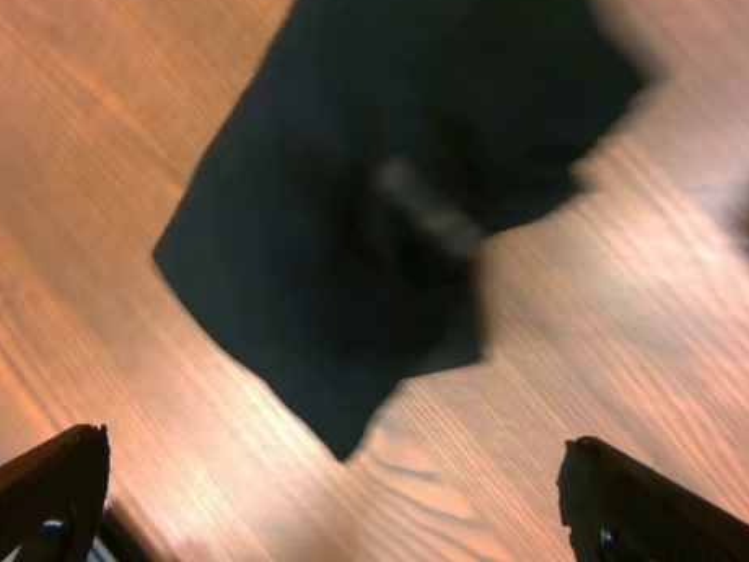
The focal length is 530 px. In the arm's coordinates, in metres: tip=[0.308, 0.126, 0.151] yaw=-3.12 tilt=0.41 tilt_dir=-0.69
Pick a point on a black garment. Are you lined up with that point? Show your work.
Black garment: pixel (443, 83)
Spot straight below the gripper: (439, 295)
Offset right in the image: about -0.002 m
Offset up in the image: about 0.084 m
Image right, in the arm's axes = (cos(yaw), sin(yaw)) = (cos(-3.12), sin(-3.12)) = (-1.000, -0.022)
Image up, in the arm's axes = (-sin(yaw), cos(yaw)) = (0.022, -1.000)
Move = offset right * image right + offset up * image up = -0.002 * (-1.000, -0.022) + 0.084 * (0.022, -1.000) = (0.004, -0.084) m
New position = tip + move = (0.308, 0.126) + (0.004, -0.084) = (0.312, 0.042) m
Length of the move = sqrt(0.004^2 + (-0.084)^2) = 0.084 m
Lined up (within 0.02 m)? 0.084 >= 0.02, so no
